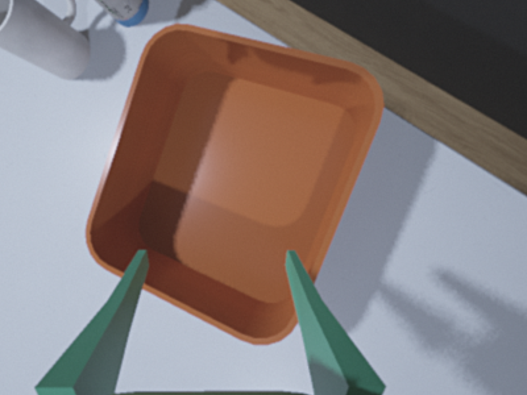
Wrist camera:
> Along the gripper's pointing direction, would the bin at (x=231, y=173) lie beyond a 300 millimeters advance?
No.
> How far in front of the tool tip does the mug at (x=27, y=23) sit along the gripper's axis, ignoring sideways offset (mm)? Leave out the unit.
237
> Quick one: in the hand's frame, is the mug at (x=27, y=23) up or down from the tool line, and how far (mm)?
121 up
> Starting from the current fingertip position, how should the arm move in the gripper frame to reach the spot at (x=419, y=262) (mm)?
198 to the right, 91 down and 103 forward
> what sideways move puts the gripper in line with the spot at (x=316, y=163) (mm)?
104 to the right
